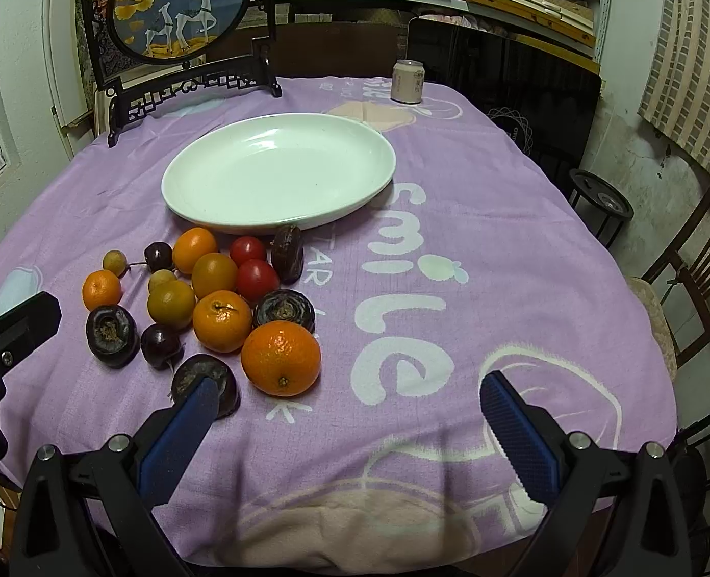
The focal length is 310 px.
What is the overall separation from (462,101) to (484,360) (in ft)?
2.09

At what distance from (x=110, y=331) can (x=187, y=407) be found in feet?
0.50

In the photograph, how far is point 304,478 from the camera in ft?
0.47

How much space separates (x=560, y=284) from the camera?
242mm

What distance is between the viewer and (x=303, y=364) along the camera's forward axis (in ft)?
0.53

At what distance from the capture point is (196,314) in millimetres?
183

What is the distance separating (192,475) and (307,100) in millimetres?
624

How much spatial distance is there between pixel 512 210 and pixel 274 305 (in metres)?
0.27

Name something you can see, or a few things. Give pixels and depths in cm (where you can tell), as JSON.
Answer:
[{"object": "dark fruit", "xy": [194, 369]}, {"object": "white plate", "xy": [186, 202]}, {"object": "small can", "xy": [407, 81], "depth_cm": 51.9}, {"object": "black stand", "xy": [179, 4]}]

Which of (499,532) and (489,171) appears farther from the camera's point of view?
(489,171)

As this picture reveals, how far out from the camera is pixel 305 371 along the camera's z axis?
16.4 cm

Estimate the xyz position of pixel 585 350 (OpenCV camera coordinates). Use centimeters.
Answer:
(18.5, 5.0, 19.8)

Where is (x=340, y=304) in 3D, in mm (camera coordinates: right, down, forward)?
(-10, 12, 229)

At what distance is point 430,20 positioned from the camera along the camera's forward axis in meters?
0.86

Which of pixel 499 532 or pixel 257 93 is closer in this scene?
pixel 499 532

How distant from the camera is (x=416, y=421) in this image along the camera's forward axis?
6.68 inches

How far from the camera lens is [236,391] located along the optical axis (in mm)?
169

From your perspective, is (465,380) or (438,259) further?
(438,259)
